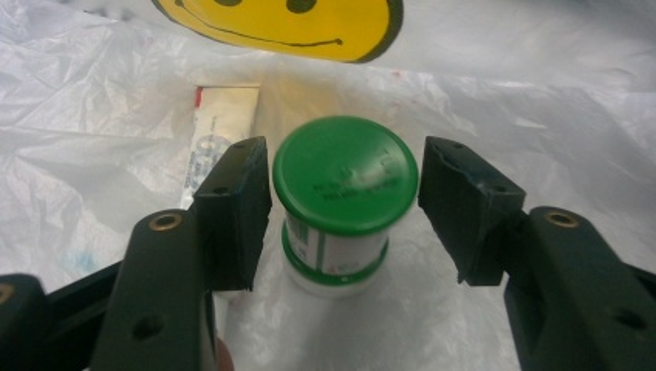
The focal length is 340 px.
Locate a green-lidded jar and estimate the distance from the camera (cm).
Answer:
[345,203], 8.6 cm

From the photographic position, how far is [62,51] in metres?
0.170

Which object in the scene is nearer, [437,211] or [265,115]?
[437,211]

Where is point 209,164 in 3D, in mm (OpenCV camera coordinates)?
(-47, -8, 133)

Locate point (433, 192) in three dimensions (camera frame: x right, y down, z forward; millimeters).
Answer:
(31, 2, 99)

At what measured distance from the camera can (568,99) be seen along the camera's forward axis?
0.186 m

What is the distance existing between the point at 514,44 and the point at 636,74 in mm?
69

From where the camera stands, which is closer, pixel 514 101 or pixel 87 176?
pixel 87 176

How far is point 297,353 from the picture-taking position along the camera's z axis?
109 mm

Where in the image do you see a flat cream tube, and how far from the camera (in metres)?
(220, 129), 0.145 metres

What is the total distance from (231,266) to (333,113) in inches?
3.91

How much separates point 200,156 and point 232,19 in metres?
0.065

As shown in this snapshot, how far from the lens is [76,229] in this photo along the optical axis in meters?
0.116

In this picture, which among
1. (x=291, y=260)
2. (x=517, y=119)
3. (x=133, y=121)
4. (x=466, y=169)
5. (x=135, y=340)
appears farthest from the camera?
(x=517, y=119)

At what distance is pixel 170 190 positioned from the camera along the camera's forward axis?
0.128m

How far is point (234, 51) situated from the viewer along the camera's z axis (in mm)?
189

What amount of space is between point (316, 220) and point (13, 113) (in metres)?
0.149

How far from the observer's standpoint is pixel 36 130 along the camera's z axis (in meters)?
0.138

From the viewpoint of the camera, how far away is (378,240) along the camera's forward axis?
0.086 metres

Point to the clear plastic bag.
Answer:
(542,99)
